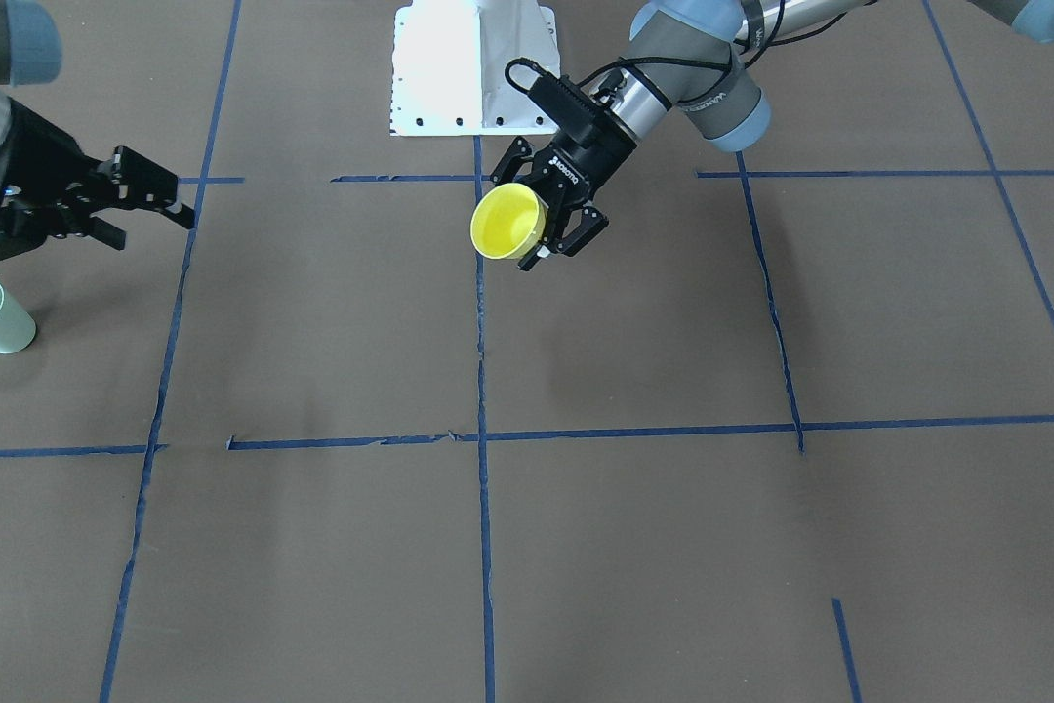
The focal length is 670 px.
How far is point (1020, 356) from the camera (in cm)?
91.5
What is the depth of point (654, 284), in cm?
93.4
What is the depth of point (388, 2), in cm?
113.3
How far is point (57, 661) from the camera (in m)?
0.717
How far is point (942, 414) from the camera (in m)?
0.877
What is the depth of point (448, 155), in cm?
101.3
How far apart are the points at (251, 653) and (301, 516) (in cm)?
15.0
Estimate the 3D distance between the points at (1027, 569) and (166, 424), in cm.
104.7
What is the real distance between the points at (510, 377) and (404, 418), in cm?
14.4
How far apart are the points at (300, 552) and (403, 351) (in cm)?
27.3
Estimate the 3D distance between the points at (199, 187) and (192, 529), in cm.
48.8
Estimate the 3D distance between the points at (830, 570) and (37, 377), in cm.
99.3
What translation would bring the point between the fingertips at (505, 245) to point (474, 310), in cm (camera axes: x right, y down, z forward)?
-4.6, 6.2, 16.0
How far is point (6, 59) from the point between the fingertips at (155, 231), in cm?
18.2
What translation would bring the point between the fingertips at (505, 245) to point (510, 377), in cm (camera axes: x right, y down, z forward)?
0.3, 15.0, 12.1
